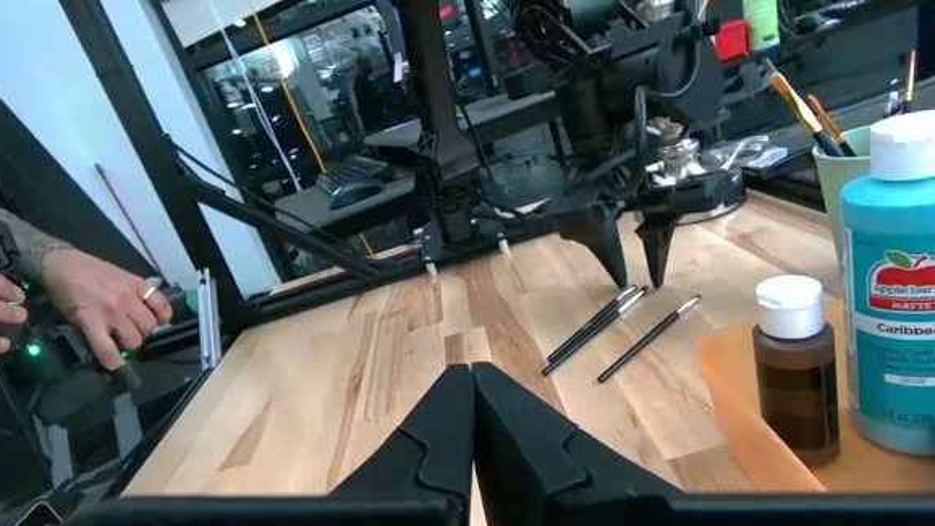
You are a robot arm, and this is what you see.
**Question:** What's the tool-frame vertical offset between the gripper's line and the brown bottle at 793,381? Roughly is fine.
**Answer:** I'd say 0.07 m down.

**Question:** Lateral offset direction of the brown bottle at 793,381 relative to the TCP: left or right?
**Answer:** Right for the brown bottle at 793,381.

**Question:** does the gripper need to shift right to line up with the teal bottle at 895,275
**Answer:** yes

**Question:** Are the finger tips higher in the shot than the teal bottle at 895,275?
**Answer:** No.

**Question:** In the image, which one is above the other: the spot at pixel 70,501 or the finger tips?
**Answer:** In the image, the finger tips are above the spot at pixel 70,501.

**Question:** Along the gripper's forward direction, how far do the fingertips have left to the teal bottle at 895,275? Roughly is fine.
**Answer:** 0.12 m ahead.

